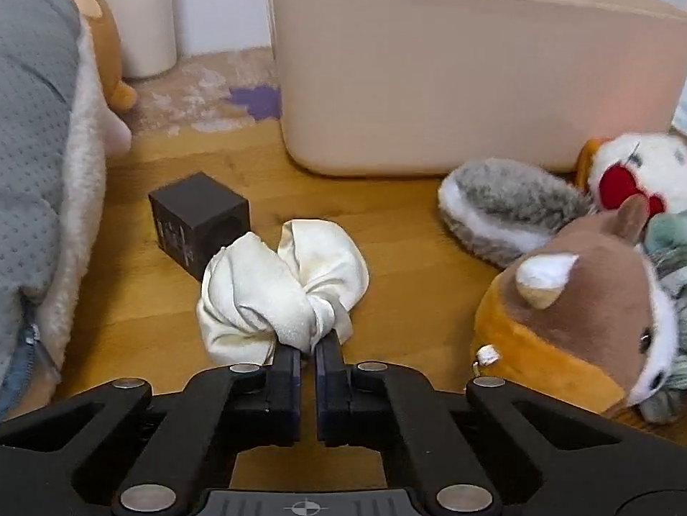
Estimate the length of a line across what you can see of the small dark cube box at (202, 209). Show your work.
Physical span ~ 4.4 cm
Edge pixels: (162, 249), (226, 186)
Apparent span = sqrt((226 - 162)**2 + (249 - 186)**2) = 90 px
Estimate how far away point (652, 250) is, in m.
0.177
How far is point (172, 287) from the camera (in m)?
0.242
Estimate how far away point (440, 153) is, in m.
0.307
